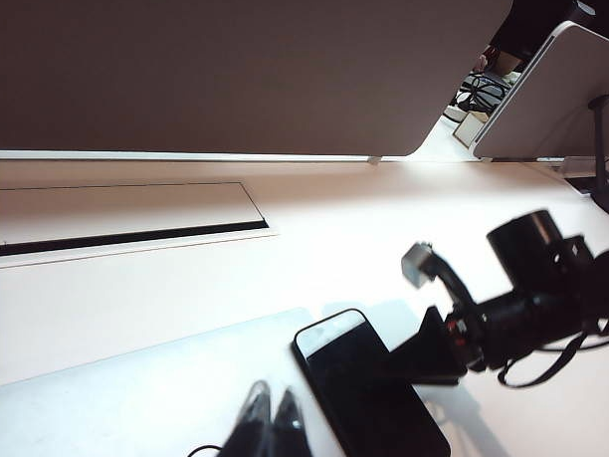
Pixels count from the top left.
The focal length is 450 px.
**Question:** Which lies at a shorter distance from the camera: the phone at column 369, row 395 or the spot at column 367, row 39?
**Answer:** The phone at column 369, row 395 is closer to the camera.

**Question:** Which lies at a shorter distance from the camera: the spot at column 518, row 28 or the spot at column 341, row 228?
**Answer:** The spot at column 341, row 228 is closer to the camera.

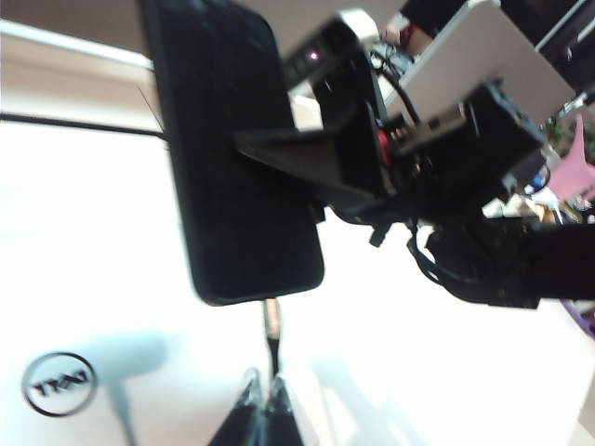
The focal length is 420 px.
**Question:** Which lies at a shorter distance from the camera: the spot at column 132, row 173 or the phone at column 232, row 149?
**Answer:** The phone at column 232, row 149 is closer to the camera.

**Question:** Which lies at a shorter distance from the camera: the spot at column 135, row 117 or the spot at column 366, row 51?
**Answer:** The spot at column 366, row 51 is closer to the camera.

